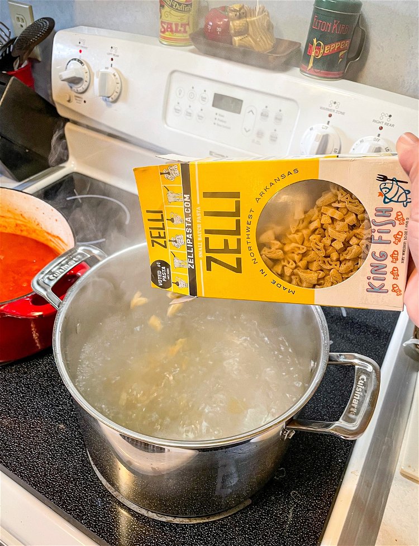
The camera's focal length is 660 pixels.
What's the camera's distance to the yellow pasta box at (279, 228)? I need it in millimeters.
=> approximately 518 millimeters
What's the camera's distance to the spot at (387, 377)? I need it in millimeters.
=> approximately 674 millimeters
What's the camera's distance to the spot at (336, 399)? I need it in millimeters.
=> approximately 671 millimeters
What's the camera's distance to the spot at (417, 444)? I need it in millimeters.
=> approximately 620 millimeters
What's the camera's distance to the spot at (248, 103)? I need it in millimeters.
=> approximately 719 millimeters
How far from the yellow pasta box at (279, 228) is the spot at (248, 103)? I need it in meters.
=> approximately 0.252 meters
